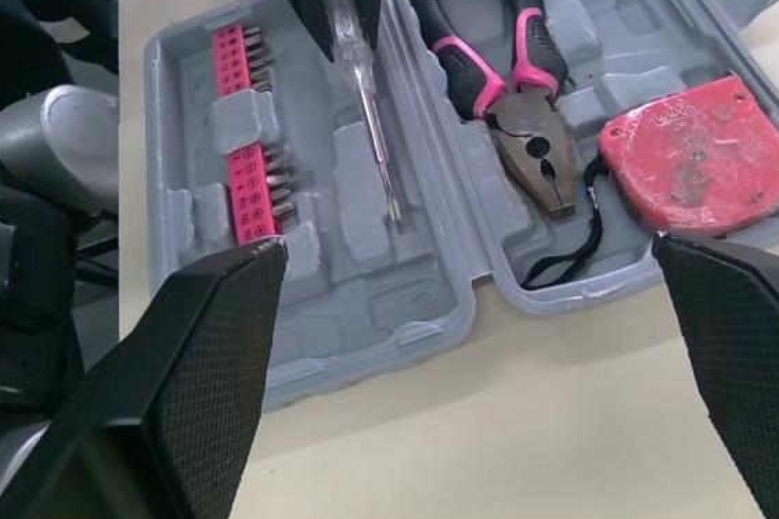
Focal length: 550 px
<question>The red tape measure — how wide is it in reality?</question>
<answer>Around 5.7 centimeters.</answer>
